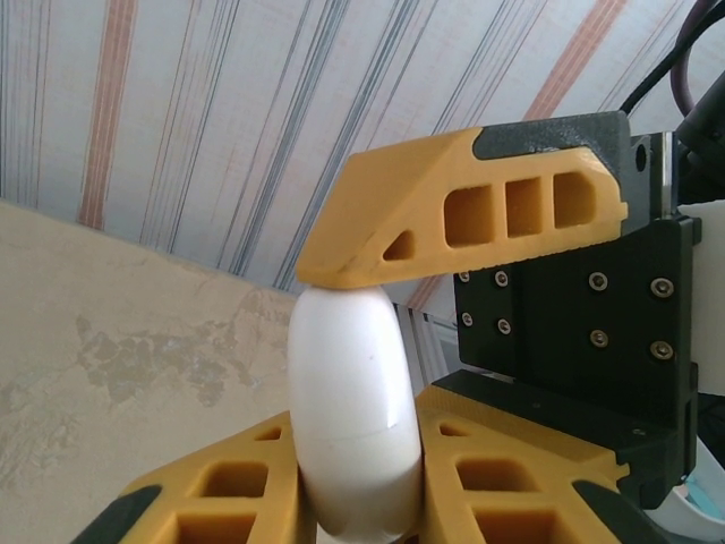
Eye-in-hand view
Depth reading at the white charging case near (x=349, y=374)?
2.6 inches

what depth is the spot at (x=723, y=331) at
4.4 inches

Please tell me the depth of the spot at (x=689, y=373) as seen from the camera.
4.4 inches

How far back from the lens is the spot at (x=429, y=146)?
3.2 inches

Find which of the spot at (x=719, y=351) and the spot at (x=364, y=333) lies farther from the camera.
The spot at (x=719, y=351)

